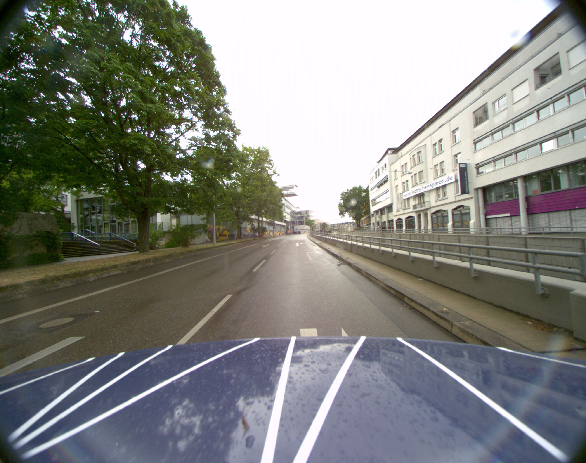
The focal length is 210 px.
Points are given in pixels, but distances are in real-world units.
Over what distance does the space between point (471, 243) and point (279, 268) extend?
1266cm

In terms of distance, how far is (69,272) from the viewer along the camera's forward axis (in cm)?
828

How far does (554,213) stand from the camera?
18.7 m

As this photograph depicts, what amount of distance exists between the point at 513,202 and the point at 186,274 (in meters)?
31.4

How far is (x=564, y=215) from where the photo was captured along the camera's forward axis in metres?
18.0

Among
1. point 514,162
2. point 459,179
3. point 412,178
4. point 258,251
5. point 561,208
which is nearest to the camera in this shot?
point 258,251

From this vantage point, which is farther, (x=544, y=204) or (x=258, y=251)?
(x=544, y=204)

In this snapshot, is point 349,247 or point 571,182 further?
point 571,182

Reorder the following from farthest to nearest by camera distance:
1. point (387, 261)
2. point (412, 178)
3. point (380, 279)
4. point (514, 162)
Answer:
point (412, 178) > point (514, 162) > point (387, 261) > point (380, 279)

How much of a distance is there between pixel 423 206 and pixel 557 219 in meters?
18.1

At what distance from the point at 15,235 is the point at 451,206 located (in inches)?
1713

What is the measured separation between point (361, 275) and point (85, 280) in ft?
33.2

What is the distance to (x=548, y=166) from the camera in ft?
59.5

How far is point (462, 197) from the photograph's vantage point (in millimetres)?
27630

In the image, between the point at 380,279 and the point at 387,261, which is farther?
the point at 387,261

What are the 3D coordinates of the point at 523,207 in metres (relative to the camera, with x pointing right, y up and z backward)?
(23.00, 2.66, -20.67)

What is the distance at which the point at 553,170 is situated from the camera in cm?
1898

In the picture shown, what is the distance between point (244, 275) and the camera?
813cm

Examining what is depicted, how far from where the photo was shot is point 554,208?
60.8ft

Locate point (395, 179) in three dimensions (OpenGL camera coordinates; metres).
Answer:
(22.17, 11.81, -45.02)

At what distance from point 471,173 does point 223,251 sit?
31.0m

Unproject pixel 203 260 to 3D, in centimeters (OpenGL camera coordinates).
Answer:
(-564, -168, -1278)

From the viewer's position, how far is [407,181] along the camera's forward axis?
40.7m
